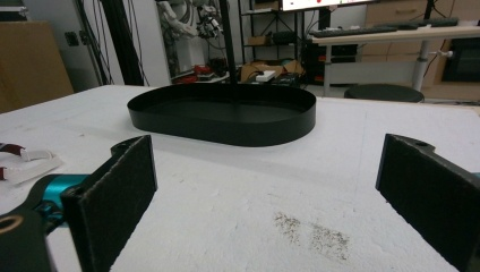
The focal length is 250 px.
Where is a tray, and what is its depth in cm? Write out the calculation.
Position in the image: (236, 115)
Endpoints: (130, 115), (315, 115)
Size in the image = 315 - 130 = 185 px
Physical size ≈ 25.3 cm
Depth = focal length · physical size / size in the image = 250 · 25.3 / 185 = 34.2 cm
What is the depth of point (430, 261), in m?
0.138
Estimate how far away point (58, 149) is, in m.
0.323
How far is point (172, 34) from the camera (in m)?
2.784
